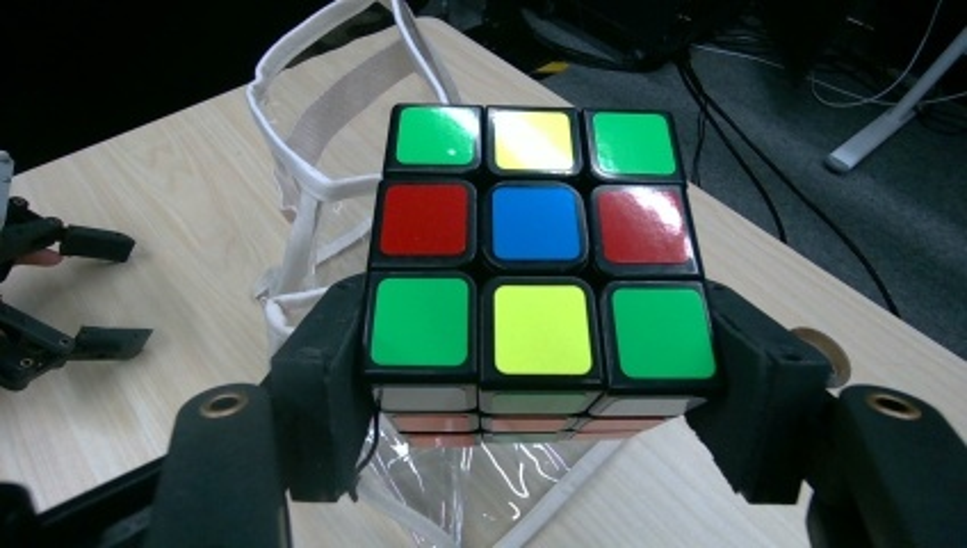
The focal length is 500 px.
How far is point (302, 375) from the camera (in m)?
0.064
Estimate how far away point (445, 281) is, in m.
0.078
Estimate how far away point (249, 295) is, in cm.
36.6
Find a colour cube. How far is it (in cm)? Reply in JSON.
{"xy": [539, 341], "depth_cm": 7.3}
